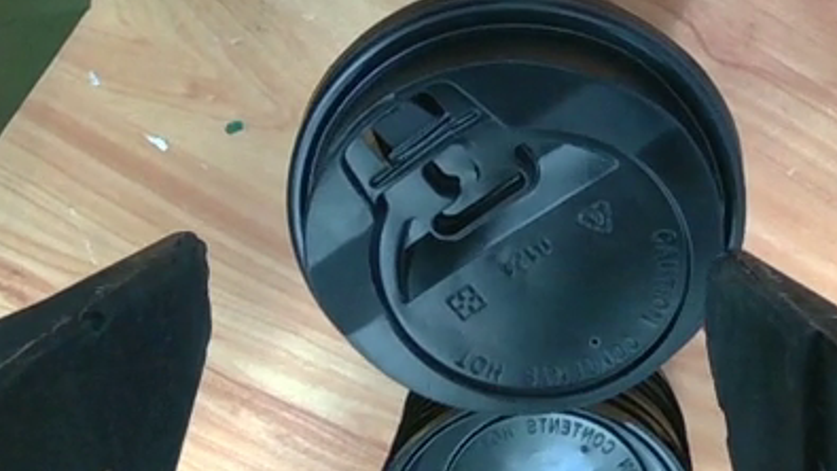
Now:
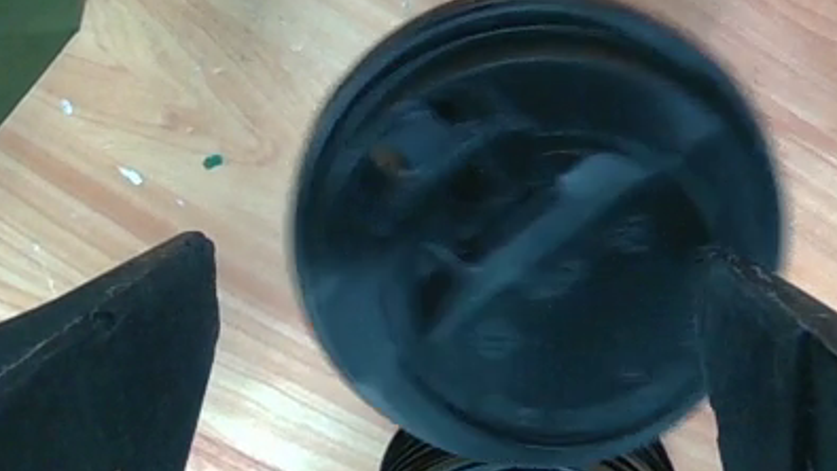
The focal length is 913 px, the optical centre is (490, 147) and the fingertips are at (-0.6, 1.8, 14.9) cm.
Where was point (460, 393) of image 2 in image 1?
[455, 355]
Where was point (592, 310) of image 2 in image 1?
[567, 279]
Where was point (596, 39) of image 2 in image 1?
[564, 39]
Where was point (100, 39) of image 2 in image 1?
[122, 13]
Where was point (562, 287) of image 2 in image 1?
[537, 259]
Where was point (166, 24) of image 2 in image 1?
out of view
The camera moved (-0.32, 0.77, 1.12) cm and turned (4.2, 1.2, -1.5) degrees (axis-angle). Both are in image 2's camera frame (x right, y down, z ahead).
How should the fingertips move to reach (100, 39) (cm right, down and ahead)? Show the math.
In image 1: (122, 13)
Lens distortion: small
Corrected for the turn = (122, 13) rotated by (-4.2, -1.2, 1.5) degrees = (106, 70)
Shift in y = 70 - 39 = 31 px
Pixels from centre = 70 - 147 = -77 px
Depth = (focal length × move down - pixels from centre × move ahead) / shift = (913 × 0.77 - (-77) × 1.12) / 31 = (703.01 - (-86.24)) / 31 = 789.25 / 31 = 25.5 cm
Right of the camera = (x - centre x) × depth / focal length = (100 - 490) × 25.5 / 913 = -10.9 cm
Down from the camera = (y - centre y) × depth / focal length = (39 - 147) × 25.5 / 913 = -3.0 cm
From the fingertips = (right, down, depth) - fingertips = (-10.9, -3.0, 25.5) - (-0.6, 1.8, 14.9) = (-10.3, -4.8, 10.6) cm
If I closed now, would that point be between the fingertips? no
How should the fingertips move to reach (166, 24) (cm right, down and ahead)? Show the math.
In image 1: out of view, so can't triangulate
Estimated depth ≈ 25.0 cm
Right of the camera = (x - centre x) × depth / focal length = (166 - 490) × 25.0 / 913 = -8.9 cm
Down from the camera = (y - centre y) × depth / focal length = (24 - 147) × 25.0 / 913 = -3.4 cm
From the fingertips = (right, down, depth) - fingertips = (-8.9, -3.4, 25.0) - (-0.6, 1.8, 14.9) = (-8.3, -5.2, 10.1) cm
If I closed now, would that point be between the fingertips? no
